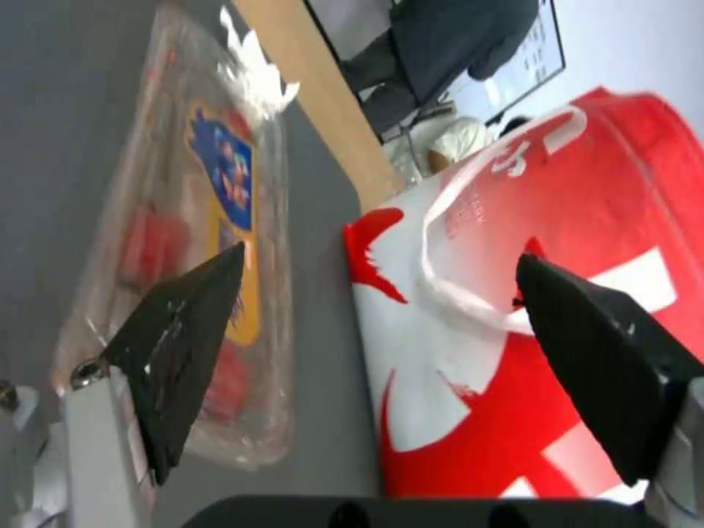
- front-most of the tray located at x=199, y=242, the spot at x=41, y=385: the spot at x=41, y=385
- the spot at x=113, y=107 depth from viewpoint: 20.1 cm
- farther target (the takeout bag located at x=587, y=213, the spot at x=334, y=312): the spot at x=334, y=312
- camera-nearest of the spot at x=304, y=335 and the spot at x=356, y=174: the spot at x=304, y=335
